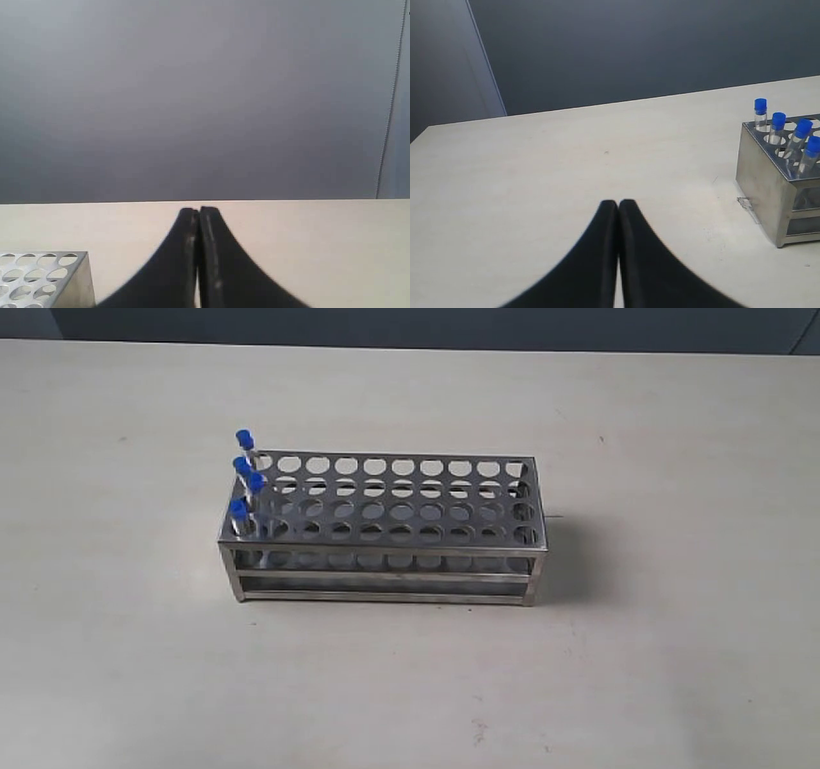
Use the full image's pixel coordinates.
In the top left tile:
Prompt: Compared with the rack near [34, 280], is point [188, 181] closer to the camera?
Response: No

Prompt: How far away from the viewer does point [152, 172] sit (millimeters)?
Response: 1007 millimeters

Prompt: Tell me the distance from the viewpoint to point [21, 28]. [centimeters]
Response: 89.9 centimeters

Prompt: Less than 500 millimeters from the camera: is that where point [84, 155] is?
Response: No

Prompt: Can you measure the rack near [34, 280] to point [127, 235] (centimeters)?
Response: 23.8 centimeters

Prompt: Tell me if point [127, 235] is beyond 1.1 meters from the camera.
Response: No

